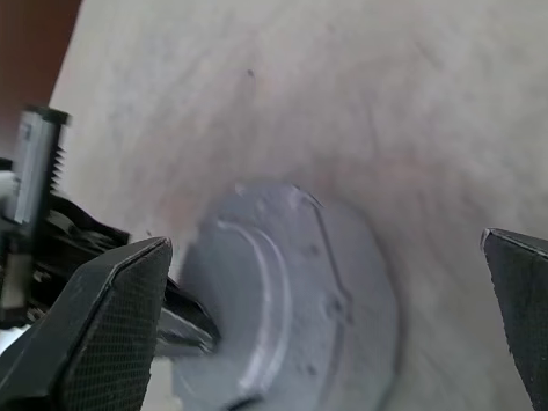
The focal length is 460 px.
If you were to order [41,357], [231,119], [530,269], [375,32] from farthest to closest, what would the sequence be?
[231,119] → [375,32] → [530,269] → [41,357]

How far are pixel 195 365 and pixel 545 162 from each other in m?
0.13

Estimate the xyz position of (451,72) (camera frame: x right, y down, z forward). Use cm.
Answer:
(6.0, -4.5, 15.3)

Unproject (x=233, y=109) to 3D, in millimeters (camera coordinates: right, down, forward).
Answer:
(-23, -57, 268)

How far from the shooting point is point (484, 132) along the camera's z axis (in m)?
0.14

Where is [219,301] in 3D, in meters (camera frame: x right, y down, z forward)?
(-0.018, 0.032, 0.153)

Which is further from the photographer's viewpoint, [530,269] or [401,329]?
[401,329]

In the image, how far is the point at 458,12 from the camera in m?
0.16

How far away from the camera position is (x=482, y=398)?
119mm

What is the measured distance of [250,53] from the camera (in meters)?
0.27

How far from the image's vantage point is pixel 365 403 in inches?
5.23

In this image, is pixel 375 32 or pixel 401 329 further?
pixel 375 32

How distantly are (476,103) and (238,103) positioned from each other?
151 mm

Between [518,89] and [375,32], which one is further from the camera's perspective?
[375,32]

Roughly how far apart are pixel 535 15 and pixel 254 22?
17.5 cm

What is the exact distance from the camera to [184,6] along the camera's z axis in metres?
0.38

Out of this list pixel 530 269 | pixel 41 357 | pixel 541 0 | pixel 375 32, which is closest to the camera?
pixel 41 357

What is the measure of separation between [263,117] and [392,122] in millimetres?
87

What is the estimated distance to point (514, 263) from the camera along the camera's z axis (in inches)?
3.39

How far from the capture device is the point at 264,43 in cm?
25.7

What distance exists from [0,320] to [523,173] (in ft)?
0.57

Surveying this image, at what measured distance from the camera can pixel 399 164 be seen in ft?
0.52

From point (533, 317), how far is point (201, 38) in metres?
0.31
